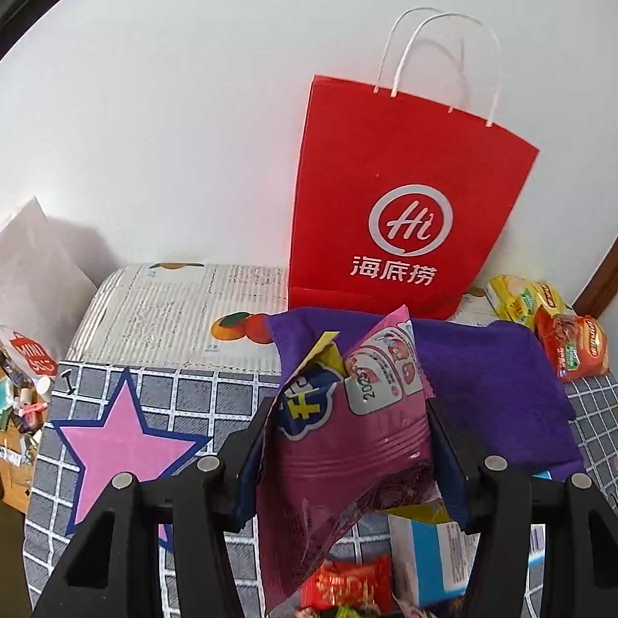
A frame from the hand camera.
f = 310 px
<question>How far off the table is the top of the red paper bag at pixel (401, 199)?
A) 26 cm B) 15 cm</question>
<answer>A)</answer>
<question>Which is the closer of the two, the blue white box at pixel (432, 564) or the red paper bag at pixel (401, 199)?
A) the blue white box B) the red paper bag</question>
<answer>A)</answer>
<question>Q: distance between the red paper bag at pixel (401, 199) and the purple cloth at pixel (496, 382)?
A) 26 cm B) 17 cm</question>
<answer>A)</answer>
